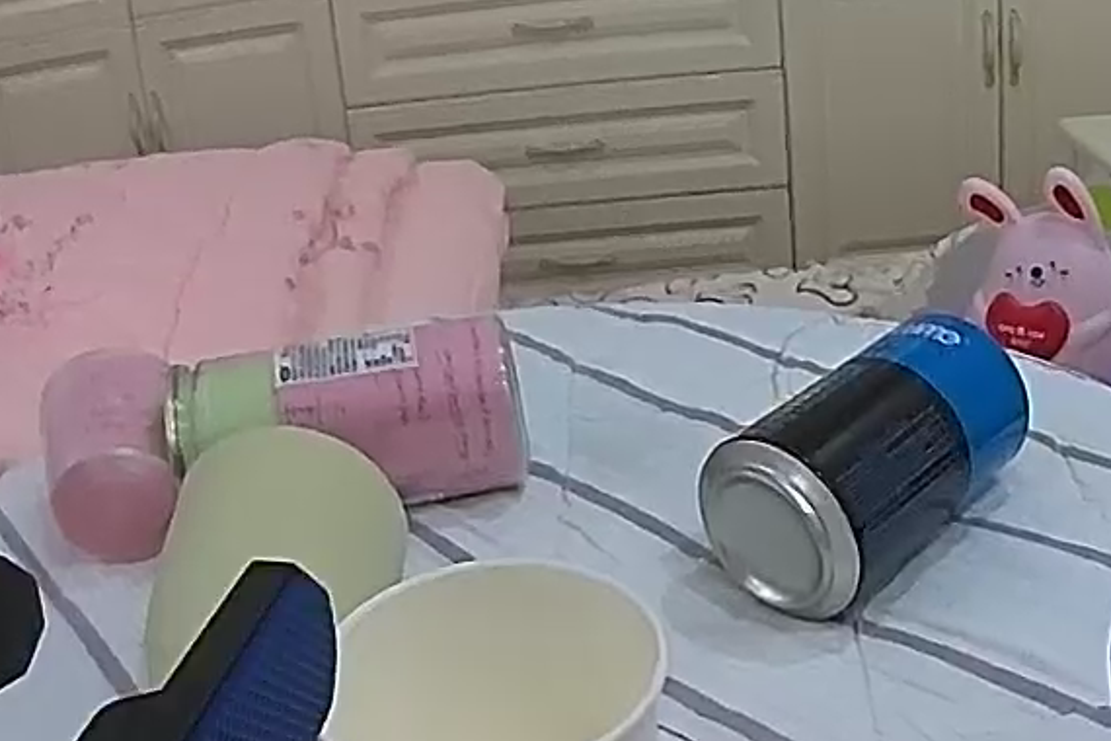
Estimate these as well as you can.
(1) Give your best guess for how wide the blue can is. Use cm.
Solution: 6.2 cm
(2) Compute the norm of the vector from the white paper cup at pixel (496,734) to the blue can at pixel (852,478). Use cm.
Solution: 14.0 cm
(3) Depth estimate for the blue can, please. Use cm.
Solution: 35.5 cm
